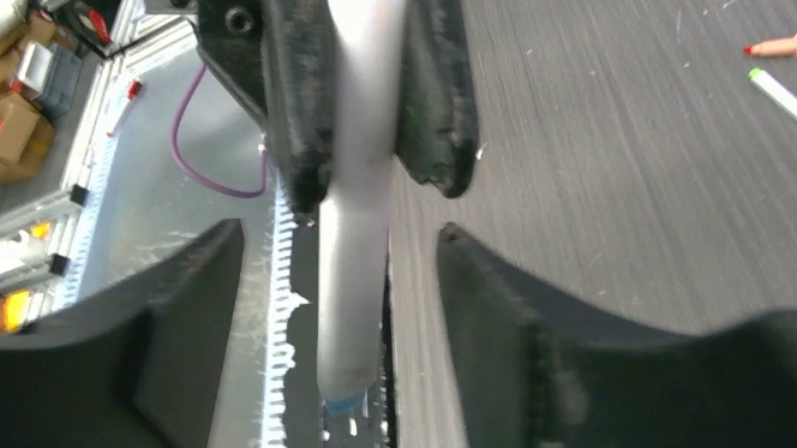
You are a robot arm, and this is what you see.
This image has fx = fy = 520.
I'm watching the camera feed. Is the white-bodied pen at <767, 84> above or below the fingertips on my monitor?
above
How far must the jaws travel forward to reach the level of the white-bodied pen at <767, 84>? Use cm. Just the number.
21.6
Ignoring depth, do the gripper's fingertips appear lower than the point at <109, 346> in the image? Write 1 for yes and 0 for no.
0
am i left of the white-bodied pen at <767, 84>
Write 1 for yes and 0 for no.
1
